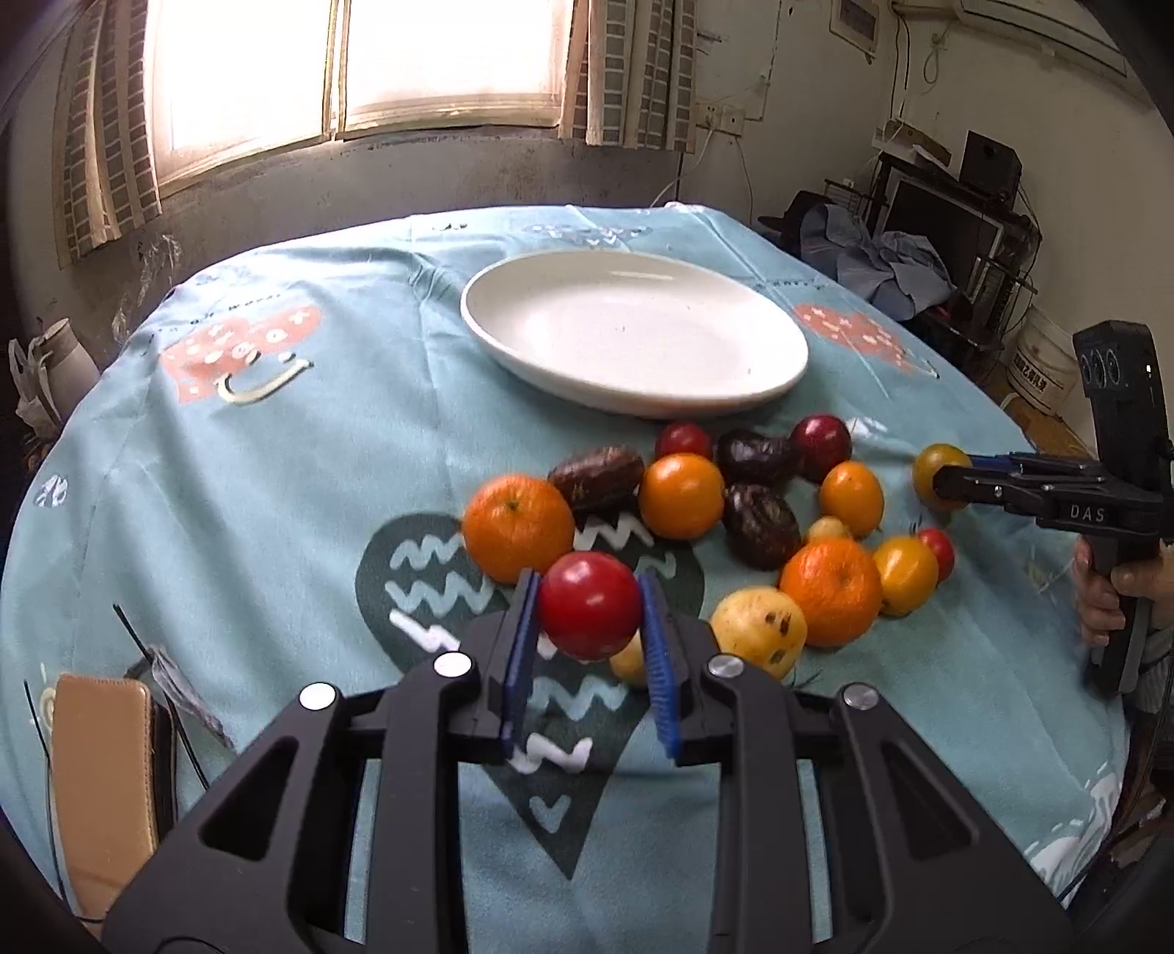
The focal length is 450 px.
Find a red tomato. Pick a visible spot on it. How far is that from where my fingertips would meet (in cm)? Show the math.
Where the fingertips would meet: pixel (586, 583), depth ≈ 13.1 cm
Red tomato: pixel (588, 617), depth ≈ 10.5 cm
Forward = object depth - fingertip depth = 10.5 - 13.1 = -2.6 cm
Right of the fingertips ≈ 0.1 cm
Down from the fingertips ≈ 0.2 cm
Total distance = √(forward² + right² + down²) = √((-2.6)² + 0.1² + 0.2²) = 2.6 cm
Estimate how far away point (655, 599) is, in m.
0.106
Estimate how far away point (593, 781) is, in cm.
12.3
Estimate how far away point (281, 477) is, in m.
0.195
